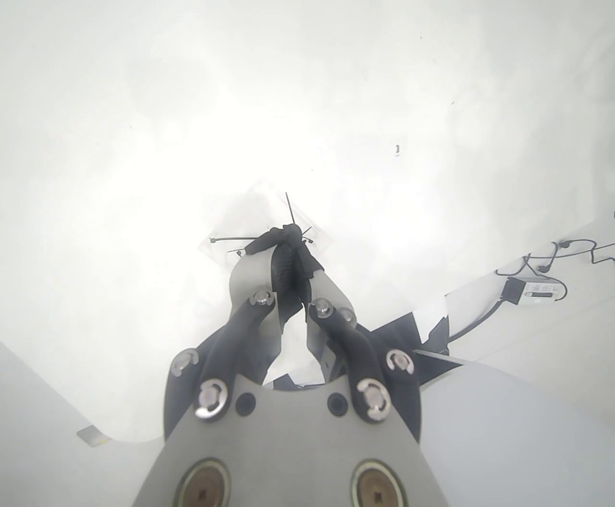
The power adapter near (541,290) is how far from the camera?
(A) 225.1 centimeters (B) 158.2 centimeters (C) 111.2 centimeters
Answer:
C
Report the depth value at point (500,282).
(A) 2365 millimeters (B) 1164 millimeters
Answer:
B
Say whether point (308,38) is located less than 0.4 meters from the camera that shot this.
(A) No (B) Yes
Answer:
B
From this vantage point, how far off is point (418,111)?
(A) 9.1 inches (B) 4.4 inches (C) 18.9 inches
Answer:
A
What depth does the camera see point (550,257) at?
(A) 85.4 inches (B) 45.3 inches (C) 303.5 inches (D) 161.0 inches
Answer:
B
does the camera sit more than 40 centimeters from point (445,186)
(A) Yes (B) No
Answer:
B
